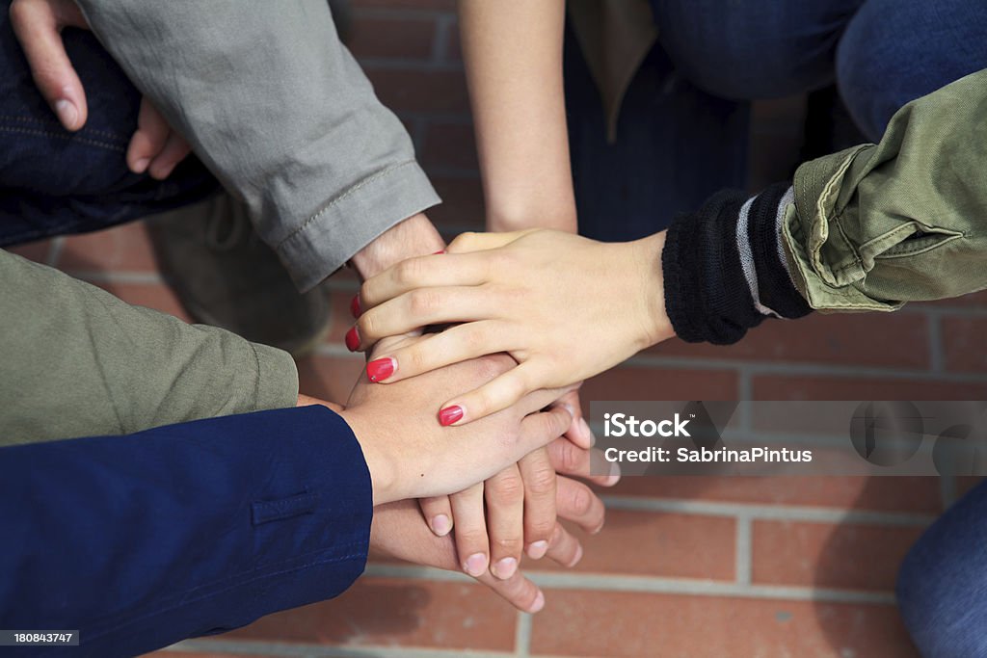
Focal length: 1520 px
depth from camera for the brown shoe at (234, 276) approximately 41.2 inches
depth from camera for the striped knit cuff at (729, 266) approximately 30.9 inches
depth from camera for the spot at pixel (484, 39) approximately 33.9 inches
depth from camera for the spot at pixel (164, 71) approximately 31.7 inches
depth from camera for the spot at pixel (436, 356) approximately 31.8 inches
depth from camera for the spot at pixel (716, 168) approximately 41.6 inches
